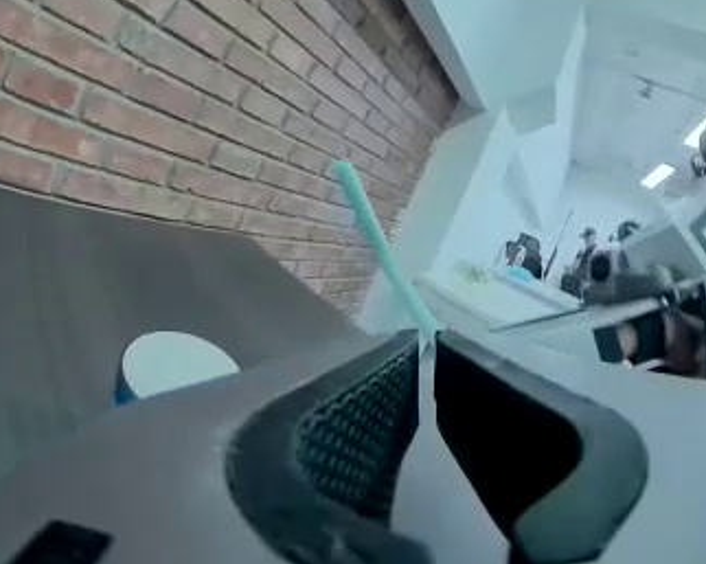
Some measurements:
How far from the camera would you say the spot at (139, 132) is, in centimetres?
47.9 centimetres
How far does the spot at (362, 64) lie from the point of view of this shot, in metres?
0.715 metres
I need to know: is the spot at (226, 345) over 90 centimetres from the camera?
no
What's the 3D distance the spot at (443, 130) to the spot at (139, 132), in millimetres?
1071 millimetres
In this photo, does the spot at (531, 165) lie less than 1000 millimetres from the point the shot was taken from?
no
